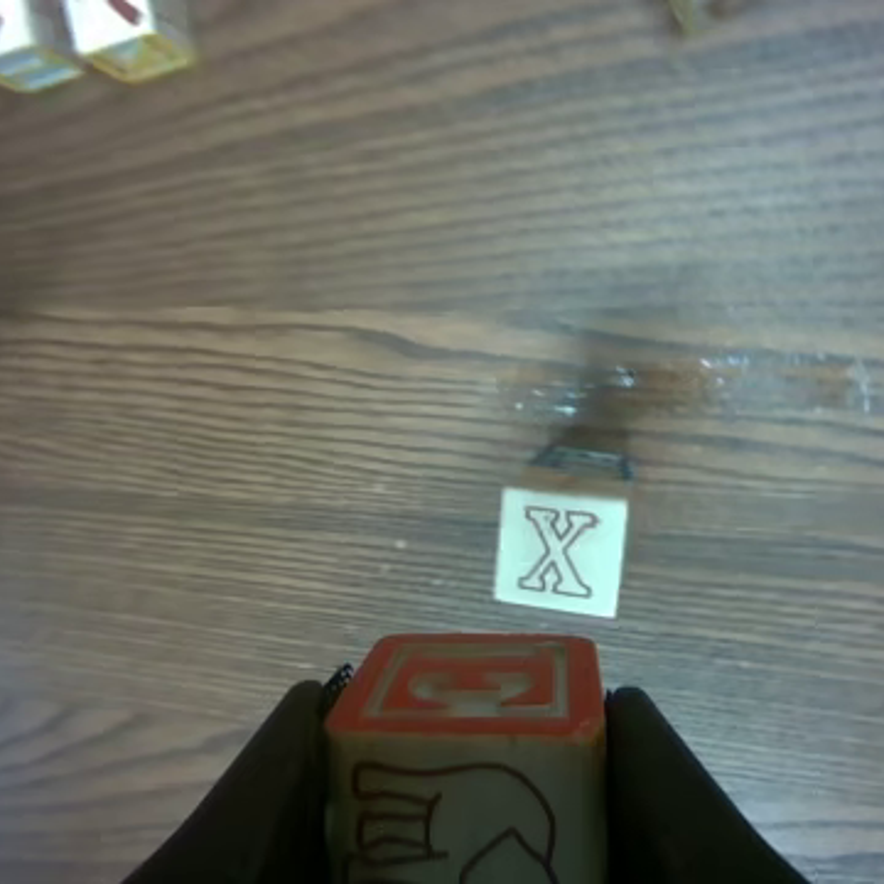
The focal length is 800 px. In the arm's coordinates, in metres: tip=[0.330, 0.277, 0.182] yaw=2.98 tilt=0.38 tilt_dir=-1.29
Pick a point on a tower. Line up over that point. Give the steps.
Tower: at (561, 551)
Where the gripper would land: (492, 731)
Gap right in the picture ≈ -0.001 m
Gap up in the picture ≈ 0.000 m
Picture right, in the arm's axes = (cos(yaw), sin(yaw)) = (cos(2.98), sin(2.98)) = (-0.987, 0.161)
Picture up, in the arm's axes = (-sin(yaw), cos(yaw)) = (-0.161, -0.987)
Move = gap right * picture right + gap up * picture up = -0.001 * (-0.987, 0.161) + 0.000 * (-0.161, -0.987) = (0.001, 0.000) m
Target = tip + move = (0.330, 0.277) + (0.001, 0.000) = (0.331, 0.277) m
Distance to move = sqrt(0.001^2 + 0.000^2) = 0.001 m
Lined up to begin with (within 0.02 m)? 0.001 < 0.02, so yes
